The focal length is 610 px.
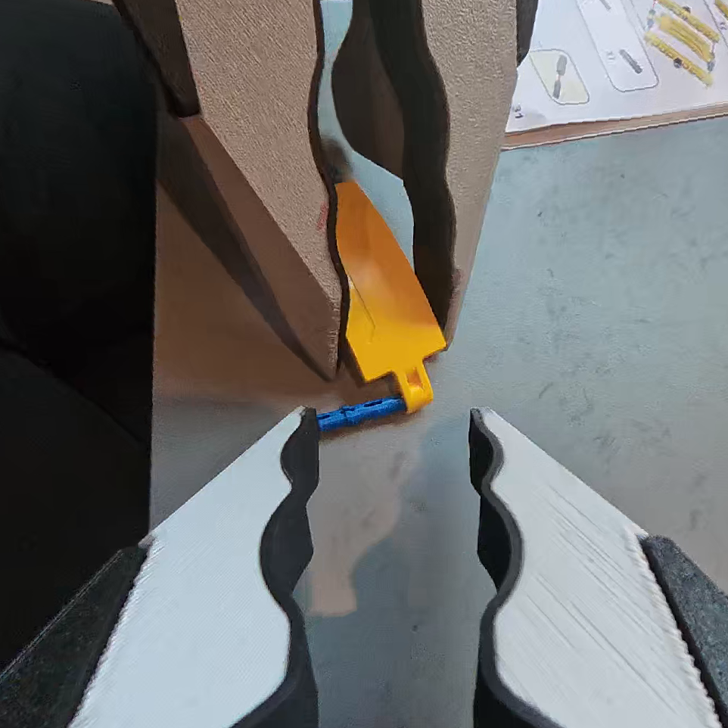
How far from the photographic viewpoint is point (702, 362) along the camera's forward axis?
0.606 ft

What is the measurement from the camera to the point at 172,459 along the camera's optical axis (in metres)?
0.147

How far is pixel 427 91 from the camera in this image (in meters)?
0.142

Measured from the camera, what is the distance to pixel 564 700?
63 millimetres

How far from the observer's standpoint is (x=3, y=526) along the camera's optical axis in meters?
0.223

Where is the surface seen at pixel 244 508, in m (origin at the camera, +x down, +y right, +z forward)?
(0.025, -0.020, 0.100)

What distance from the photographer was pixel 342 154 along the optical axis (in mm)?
191

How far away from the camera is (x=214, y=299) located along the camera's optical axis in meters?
0.166

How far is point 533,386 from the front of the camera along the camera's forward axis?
171 millimetres

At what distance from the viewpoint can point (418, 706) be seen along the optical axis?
0.132 meters
